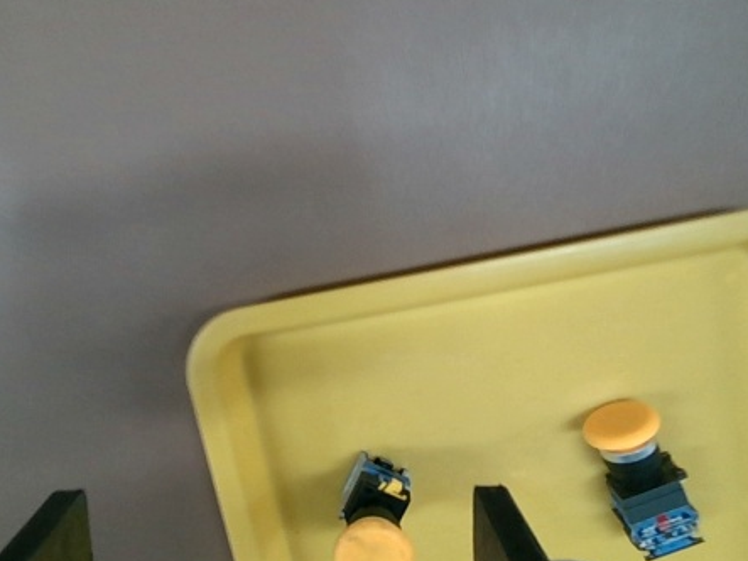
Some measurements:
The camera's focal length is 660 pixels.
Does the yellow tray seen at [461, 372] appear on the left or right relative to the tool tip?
right
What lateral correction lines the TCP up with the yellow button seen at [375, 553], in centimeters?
3.6cm right
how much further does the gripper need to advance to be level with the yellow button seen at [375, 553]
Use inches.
about 5.3in
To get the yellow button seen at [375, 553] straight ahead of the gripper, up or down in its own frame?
down
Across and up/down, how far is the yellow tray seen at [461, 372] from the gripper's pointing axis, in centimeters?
9.0cm right, then 2.7cm down
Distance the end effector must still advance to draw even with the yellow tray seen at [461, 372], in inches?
about 8.0in
